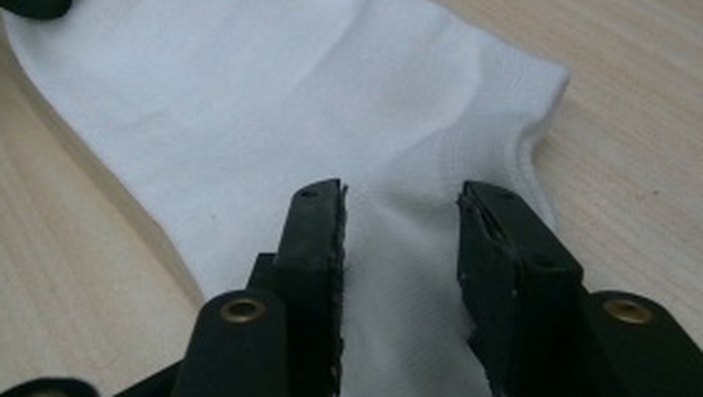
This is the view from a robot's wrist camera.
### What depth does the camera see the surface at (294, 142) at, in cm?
11.9

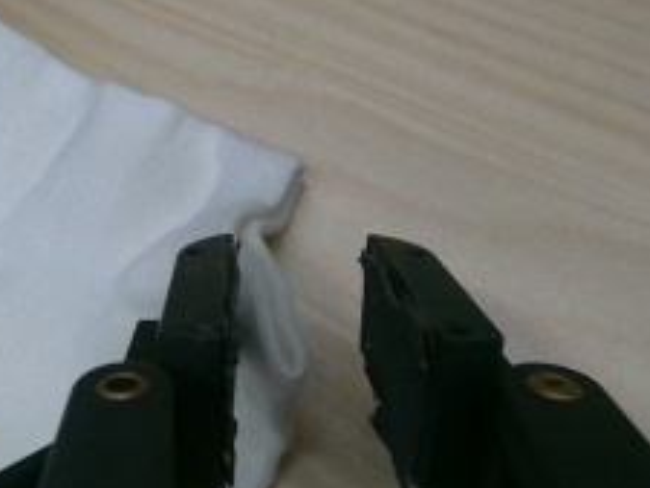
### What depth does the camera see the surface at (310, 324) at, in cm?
12.4

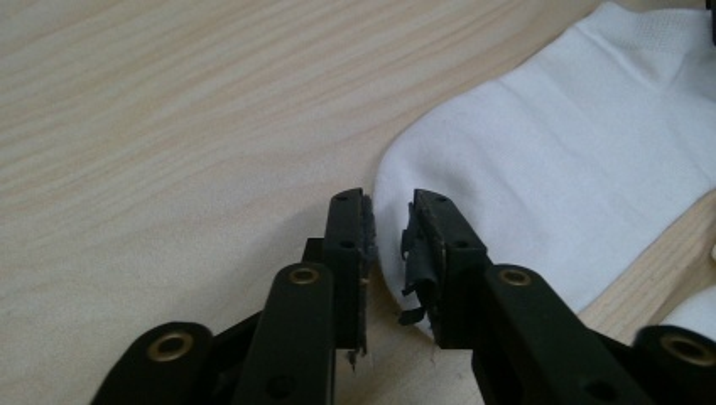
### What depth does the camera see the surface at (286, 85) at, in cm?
13.5

